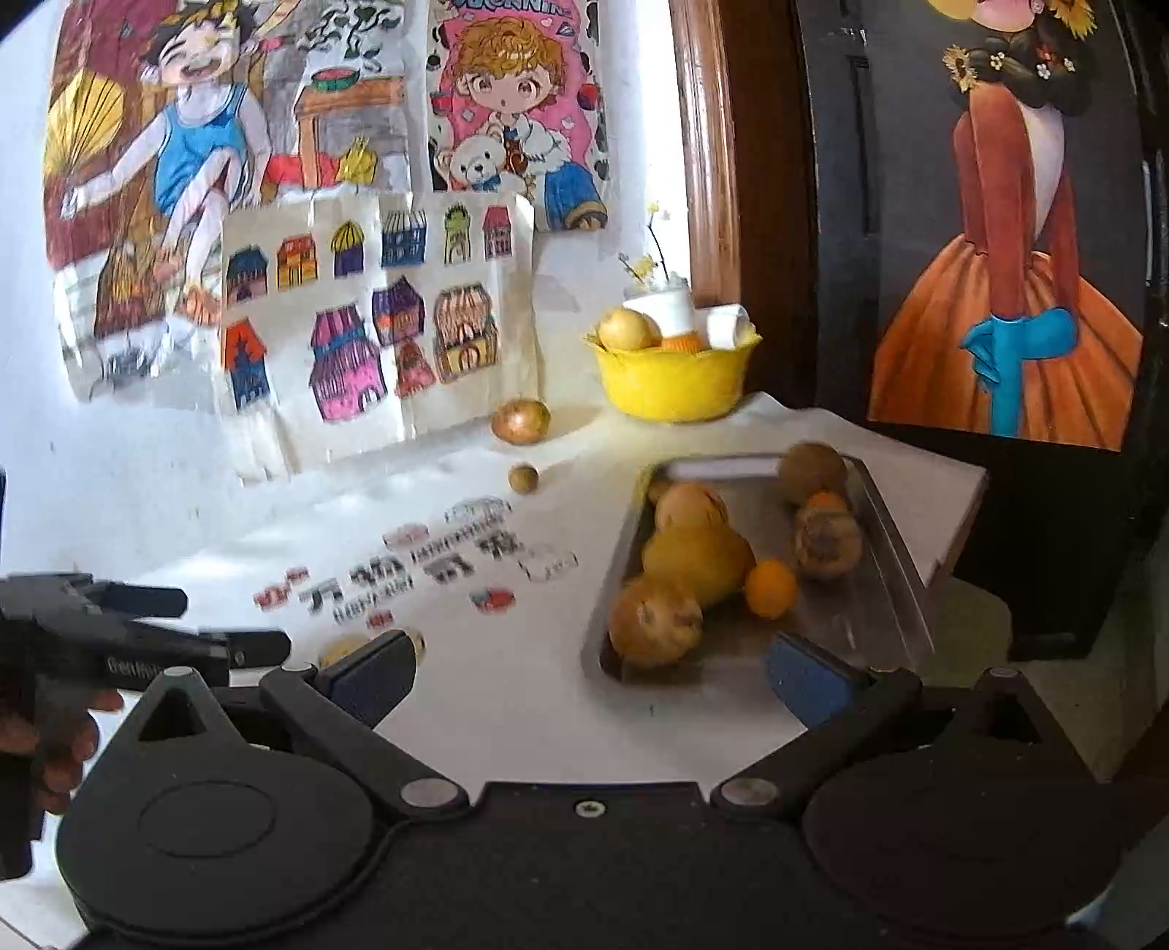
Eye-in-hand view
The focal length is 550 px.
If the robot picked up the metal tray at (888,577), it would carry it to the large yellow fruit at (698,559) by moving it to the left in the frame.
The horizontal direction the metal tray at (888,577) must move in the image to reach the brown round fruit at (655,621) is left.
